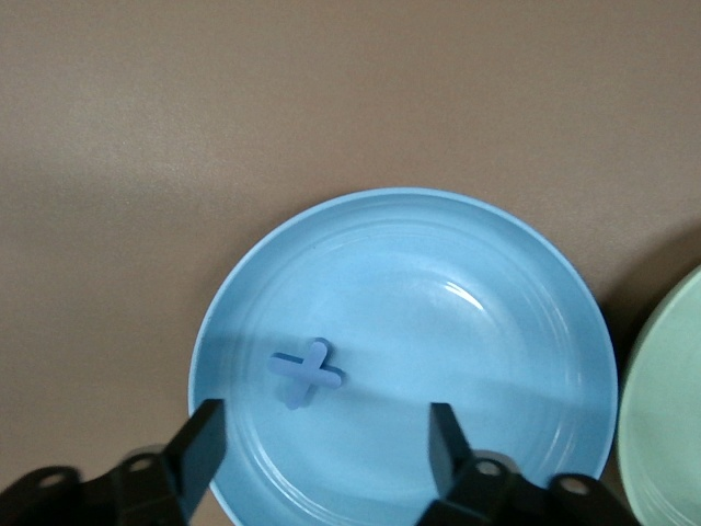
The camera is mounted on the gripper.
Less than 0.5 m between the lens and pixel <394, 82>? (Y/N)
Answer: Y
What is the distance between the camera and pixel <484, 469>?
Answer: 0.108 m
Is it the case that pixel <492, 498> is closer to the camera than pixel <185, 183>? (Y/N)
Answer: Y
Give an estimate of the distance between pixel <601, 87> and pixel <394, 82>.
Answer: 0.101 m
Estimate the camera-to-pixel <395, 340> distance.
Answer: 0.213 m
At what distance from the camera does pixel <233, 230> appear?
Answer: 0.214 m
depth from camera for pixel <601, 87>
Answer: 0.205 m
